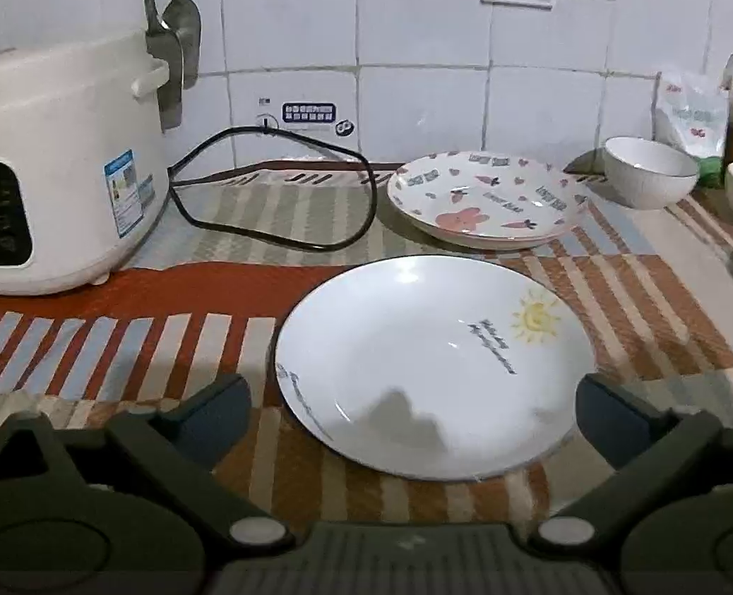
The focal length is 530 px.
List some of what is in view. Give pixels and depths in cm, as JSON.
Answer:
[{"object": "white rice cooker", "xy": [43, 166], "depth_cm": 33.0}, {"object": "striped cloth", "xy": [49, 329], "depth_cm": 38.0}]

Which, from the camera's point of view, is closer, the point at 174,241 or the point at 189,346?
the point at 189,346

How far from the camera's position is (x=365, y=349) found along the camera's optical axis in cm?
35.5

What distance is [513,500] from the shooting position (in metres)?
0.264

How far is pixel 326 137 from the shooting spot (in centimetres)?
59.7

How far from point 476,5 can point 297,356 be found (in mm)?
428

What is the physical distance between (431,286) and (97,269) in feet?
0.907

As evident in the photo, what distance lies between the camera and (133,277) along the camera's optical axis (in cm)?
43.9

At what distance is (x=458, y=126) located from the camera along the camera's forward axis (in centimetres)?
59.2

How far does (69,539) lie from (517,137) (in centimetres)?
62.8

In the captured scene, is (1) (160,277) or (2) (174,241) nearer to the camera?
(1) (160,277)

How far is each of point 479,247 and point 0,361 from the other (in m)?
0.417

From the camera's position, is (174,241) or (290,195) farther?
(290,195)

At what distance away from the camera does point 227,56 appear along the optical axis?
21.02 inches

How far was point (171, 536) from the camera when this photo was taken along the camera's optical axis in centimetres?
6.0

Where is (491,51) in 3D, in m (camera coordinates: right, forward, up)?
(0.138, 0.537, 0.277)

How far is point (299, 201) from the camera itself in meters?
0.540

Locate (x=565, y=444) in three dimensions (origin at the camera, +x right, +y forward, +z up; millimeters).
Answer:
(116, 288, -89)
